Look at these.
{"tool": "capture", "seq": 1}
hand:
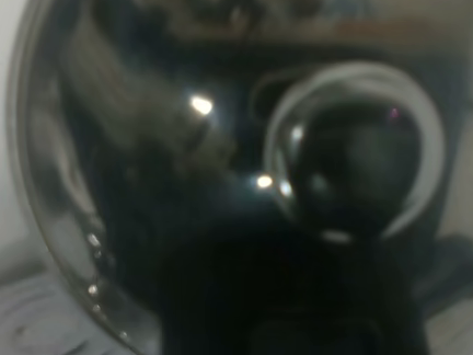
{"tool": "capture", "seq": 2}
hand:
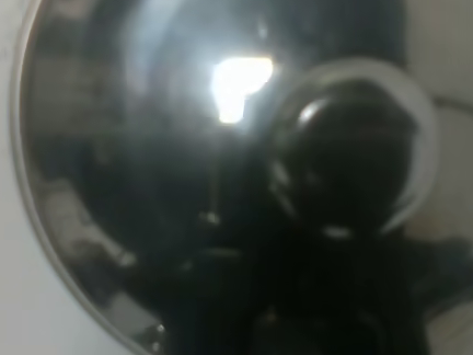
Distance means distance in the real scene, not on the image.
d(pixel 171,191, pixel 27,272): 0.076 metres.
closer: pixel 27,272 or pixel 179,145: Pixel 179,145.
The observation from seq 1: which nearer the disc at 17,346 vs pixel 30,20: Pixel 30,20.
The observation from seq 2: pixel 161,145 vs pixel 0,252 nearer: Pixel 161,145.
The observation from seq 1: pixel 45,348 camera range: 0.280 metres.
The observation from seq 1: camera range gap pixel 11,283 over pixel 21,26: 0.059 metres.
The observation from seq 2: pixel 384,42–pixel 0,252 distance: 0.133 metres.
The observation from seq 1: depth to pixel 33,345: 0.275 metres.
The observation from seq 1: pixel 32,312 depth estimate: 0.263 metres.
